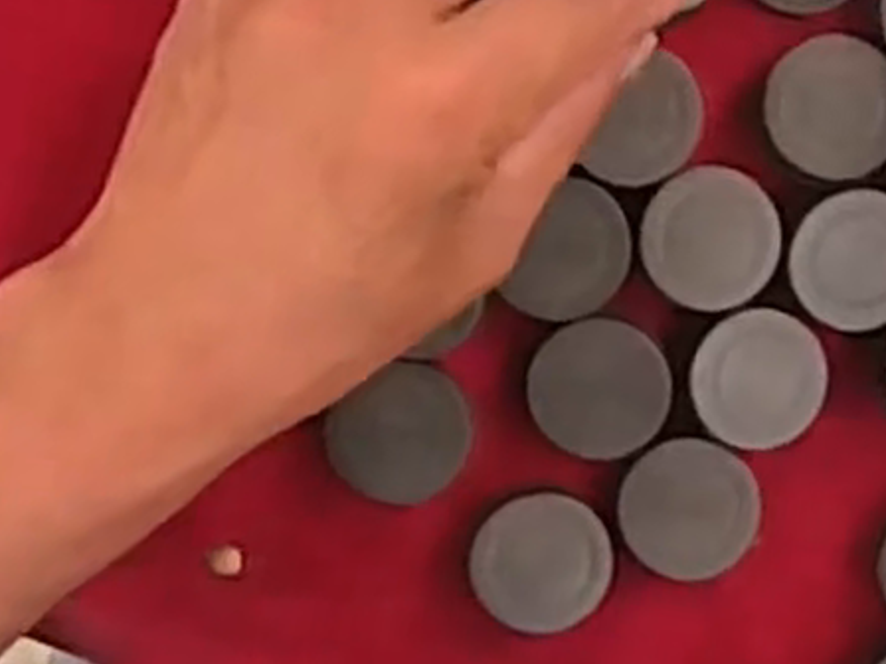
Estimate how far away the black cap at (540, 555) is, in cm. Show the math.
Opposite edges: (467, 564), (614, 564)
True span ≈ 3.5 cm
Span in the image = 614 − 467 = 147 px
Focal length ≈ 1550 px
Depth = focal length × true span ÷ span in the image = 1550 × 3.5 ÷ 147 = 36.9 cm
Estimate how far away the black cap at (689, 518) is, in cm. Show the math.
Opposite edges: (616, 510), (761, 510)
True span ≈ 3.4 cm
Span in the image = 761 − 616 = 145 px
Depth = focal length × true span ÷ span in the image = 1550 × 3.4 ÷ 145 = 36.3 cm
